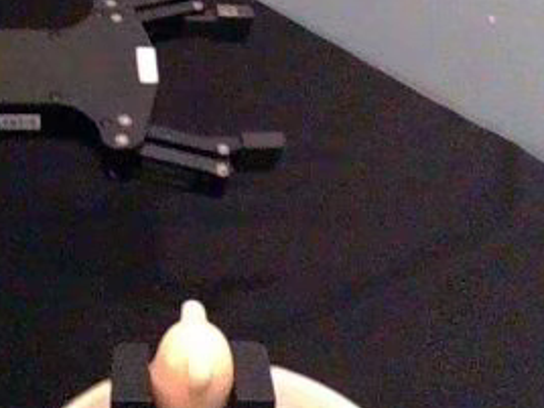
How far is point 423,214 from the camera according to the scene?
48.6cm

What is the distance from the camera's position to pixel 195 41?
667mm

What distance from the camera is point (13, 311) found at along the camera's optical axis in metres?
0.402

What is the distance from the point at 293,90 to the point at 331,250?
0.602 feet

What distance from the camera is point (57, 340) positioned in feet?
1.278

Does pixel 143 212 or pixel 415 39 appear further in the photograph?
pixel 415 39

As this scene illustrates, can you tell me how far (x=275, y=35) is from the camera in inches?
26.81

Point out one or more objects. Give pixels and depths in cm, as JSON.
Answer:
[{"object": "knob", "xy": [189, 364], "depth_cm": 14.8}]

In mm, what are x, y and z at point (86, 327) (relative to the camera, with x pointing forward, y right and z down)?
(398, -93, 62)

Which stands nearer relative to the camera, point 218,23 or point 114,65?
point 114,65

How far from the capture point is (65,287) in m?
0.420

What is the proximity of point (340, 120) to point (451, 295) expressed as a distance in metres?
0.177

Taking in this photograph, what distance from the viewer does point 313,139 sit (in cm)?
54.8

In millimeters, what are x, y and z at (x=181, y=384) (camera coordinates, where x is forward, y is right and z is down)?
(148, -17, 33)

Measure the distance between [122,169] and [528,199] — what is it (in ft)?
0.903

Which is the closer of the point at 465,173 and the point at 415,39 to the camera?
the point at 465,173

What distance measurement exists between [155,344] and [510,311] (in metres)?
0.177

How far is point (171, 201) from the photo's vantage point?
0.484m
